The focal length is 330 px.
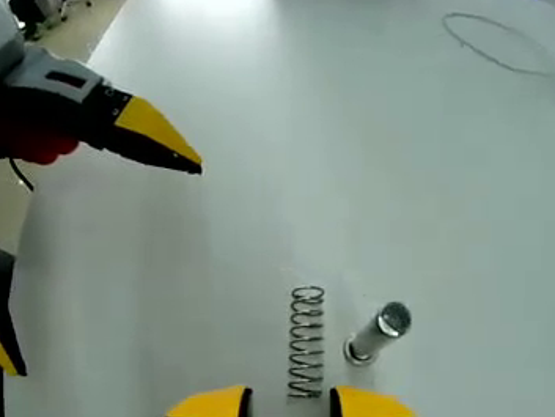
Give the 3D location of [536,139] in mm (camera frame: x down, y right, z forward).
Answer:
(-67, 228, 224)

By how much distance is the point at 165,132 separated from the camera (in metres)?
0.14

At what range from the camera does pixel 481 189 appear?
19.4 centimetres

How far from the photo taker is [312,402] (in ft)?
0.43

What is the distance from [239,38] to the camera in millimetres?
311

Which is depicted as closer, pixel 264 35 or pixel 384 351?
pixel 384 351

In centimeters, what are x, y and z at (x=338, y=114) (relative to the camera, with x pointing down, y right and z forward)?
(-7.0, 4.5, 23.6)

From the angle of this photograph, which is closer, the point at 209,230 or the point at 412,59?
the point at 209,230

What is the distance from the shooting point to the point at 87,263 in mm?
176

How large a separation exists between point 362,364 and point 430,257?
71 millimetres

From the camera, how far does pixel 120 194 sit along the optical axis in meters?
0.20

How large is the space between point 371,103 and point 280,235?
13.6 centimetres

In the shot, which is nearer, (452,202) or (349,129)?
(452,202)

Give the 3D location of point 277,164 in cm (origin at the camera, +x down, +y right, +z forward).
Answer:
(-2.8, 0.0, 21.0)

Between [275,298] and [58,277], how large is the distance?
136 millimetres

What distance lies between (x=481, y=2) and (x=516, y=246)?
1.681 feet

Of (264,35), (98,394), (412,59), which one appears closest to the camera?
(98,394)

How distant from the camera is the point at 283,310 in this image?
158mm

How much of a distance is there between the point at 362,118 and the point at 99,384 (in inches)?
9.43

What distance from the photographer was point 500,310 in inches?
5.82

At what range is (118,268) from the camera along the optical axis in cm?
17.4

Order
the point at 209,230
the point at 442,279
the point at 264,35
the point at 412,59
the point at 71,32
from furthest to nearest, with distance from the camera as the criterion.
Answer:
the point at 71,32, the point at 264,35, the point at 412,59, the point at 209,230, the point at 442,279

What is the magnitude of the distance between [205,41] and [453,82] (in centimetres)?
25.0
